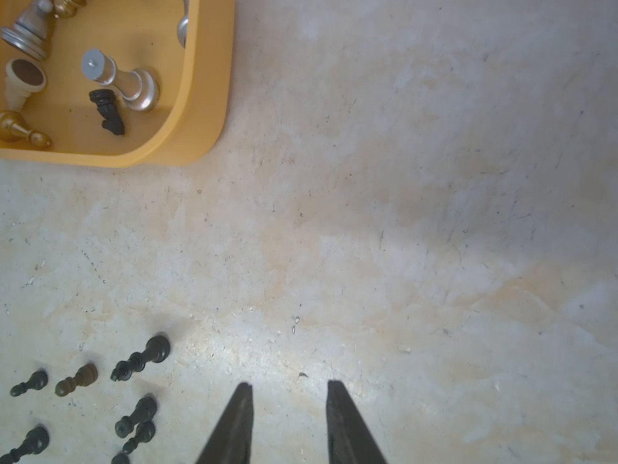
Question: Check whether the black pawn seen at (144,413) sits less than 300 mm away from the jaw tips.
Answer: Yes

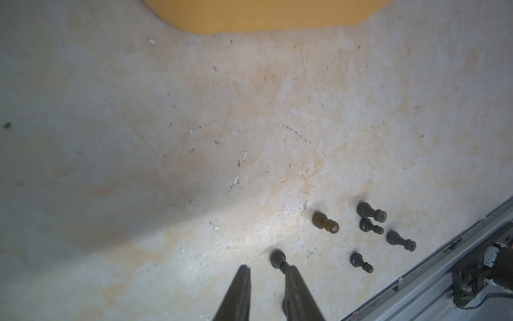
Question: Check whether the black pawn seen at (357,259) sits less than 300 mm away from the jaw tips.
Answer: Yes

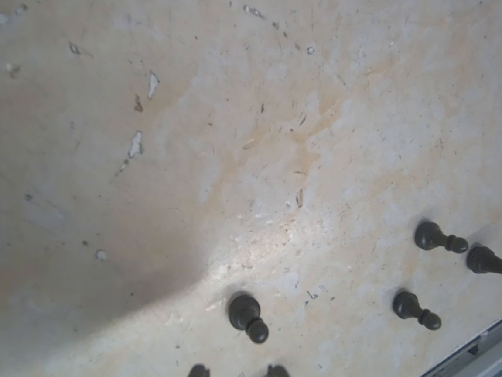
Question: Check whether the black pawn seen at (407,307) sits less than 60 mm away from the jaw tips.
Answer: No

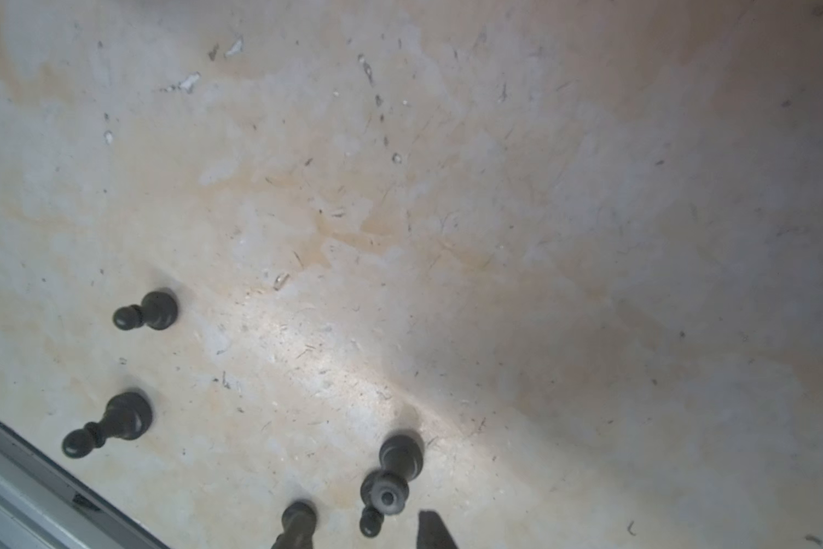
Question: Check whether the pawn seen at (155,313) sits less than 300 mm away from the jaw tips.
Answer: Yes

